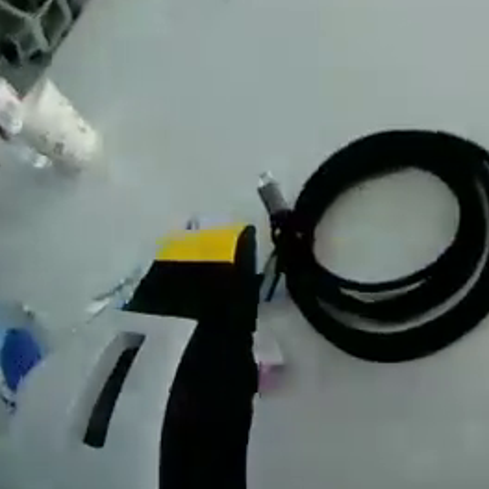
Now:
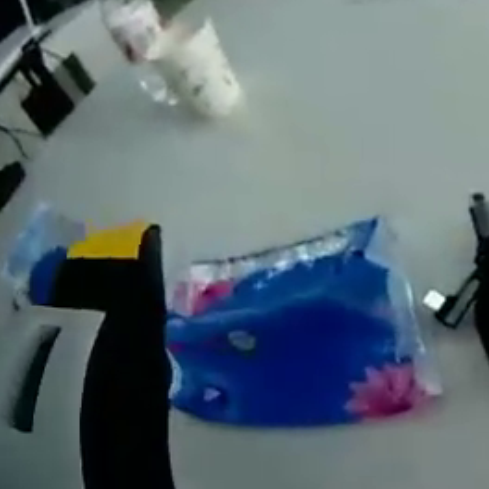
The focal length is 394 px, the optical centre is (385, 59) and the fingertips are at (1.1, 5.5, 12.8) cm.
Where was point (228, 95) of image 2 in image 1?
[86, 143]
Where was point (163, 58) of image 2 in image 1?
[24, 129]
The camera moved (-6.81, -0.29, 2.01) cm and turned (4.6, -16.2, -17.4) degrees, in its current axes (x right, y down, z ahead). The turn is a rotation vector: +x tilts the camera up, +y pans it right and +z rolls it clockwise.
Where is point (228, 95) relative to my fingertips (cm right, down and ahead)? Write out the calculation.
Same point in image 1: (86, 143)
Lens distortion: too large to triangulate
Estimated depth ≈ 34.1 cm
Right of the camera ≈ -14.4 cm
Down from the camera ≈ 3.3 cm
From the fingertips = (right, down, depth) - fingertips = (-14.4, 3.3, 34.1) - (1.1, 5.5, 12.8) = (-15.5, -2.2, 21.3) cm
Would closing now pinch that exact spot? no
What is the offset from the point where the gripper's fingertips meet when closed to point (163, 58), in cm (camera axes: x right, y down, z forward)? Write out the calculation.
Same point in image 1: (24, 129)
Lens distortion: too large to triangulate
Estimated depth ≈ 29.5 cm
Right of the camera ≈ -18.7 cm
Down from the camera ≈ -0.1 cm
From the fingertips = (right, down, depth) - fingertips = (-18.7, -0.1, 29.5) - (1.1, 5.5, 12.8) = (-19.8, -5.6, 16.7) cm
Would closing now pinch that exact spot? no
